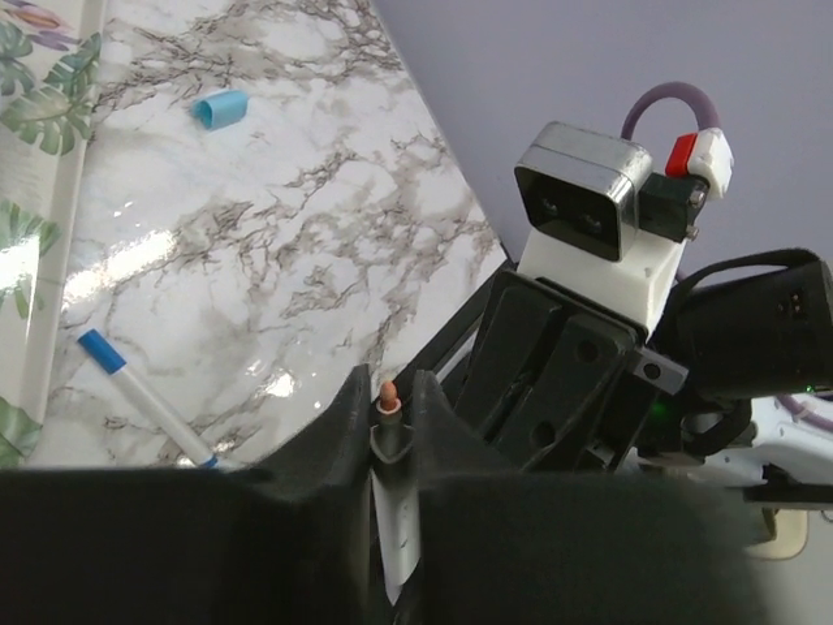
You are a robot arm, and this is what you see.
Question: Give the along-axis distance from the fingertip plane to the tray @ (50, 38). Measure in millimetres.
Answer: Depth-wise, along the approach, the tray @ (50, 38) lies in front of the fingers by 286 millimeters.

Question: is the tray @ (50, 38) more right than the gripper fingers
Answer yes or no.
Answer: No.

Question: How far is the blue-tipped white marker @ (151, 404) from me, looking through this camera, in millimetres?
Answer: The photo places the blue-tipped white marker @ (151, 404) at a depth of 340 millimeters.

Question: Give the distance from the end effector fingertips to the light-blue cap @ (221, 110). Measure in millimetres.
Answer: The distance from the fingertips to the light-blue cap @ (221, 110) is 355 millimeters.

